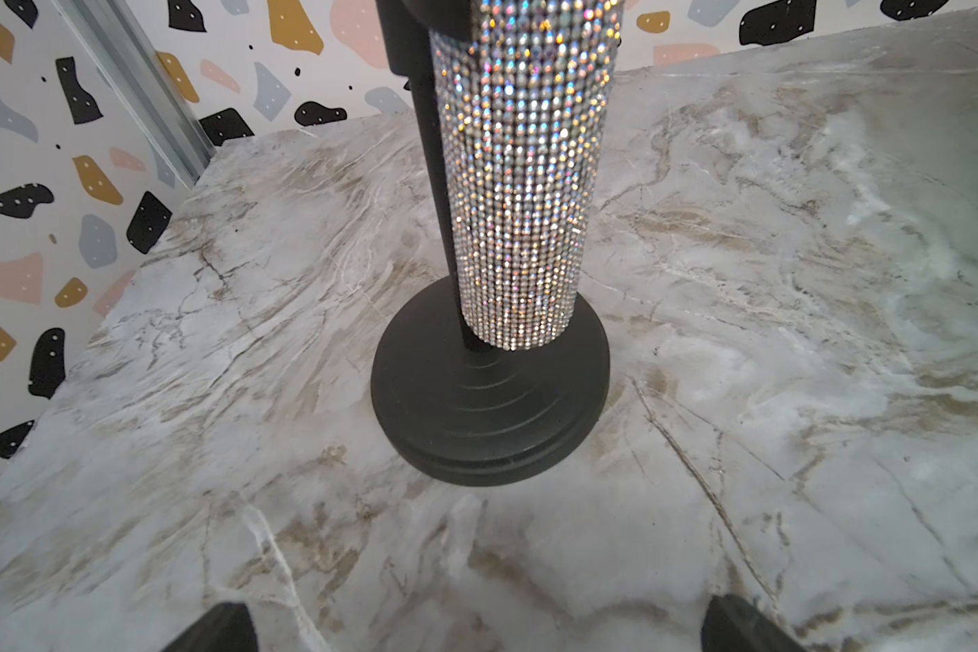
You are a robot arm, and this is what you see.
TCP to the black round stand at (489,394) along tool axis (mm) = 99
